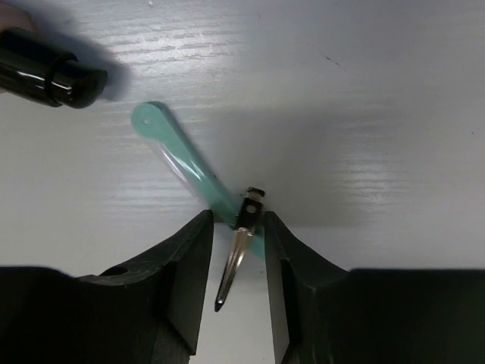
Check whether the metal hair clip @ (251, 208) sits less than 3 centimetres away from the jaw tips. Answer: yes
